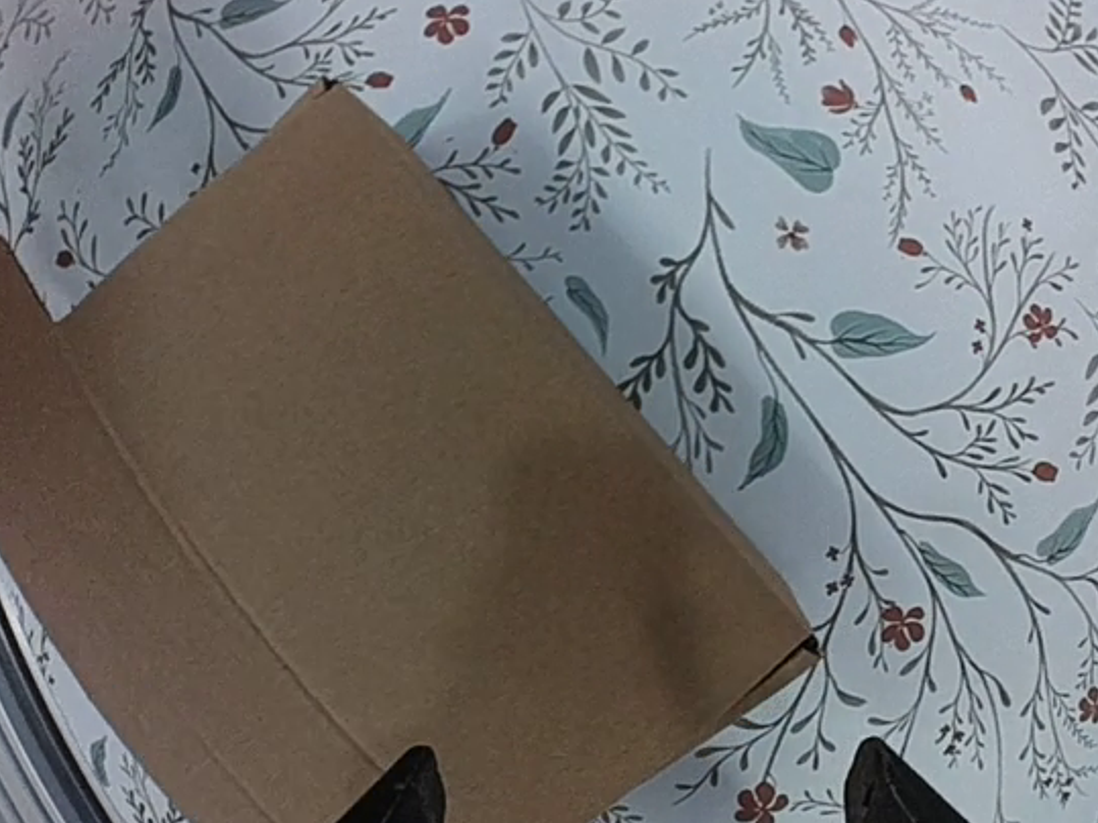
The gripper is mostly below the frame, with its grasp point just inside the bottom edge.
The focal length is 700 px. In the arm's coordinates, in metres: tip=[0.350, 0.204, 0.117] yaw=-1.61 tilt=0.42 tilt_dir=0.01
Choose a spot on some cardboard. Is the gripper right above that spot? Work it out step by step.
Cardboard: at (328, 510)
Where the gripper would land: (647, 671)
Gap right in the picture ≈ -0.066 m
Gap up in the picture ≈ 0.035 m
Picture right, in the arm's axes = (cos(yaw), sin(yaw)) = (cos(-1.61), sin(-1.61)) = (-0.039, -0.999)
Picture up, in the arm's axes = (-sin(yaw), cos(yaw)) = (0.999, -0.039)
Move = gap right × picture right + gap up × picture up = -0.066 × (-0.039, -0.999) + 0.035 × (0.999, -0.039) = (0.038, 0.065) m
Goal = tip + move = (0.350, 0.204) + (0.038, 0.065) = (0.388, 0.269) m
Length of the move = √(0.038² + 0.065²) = 0.075 m
Lined up (within 0.02 m)? 0.075 ≥ 0.02, so no
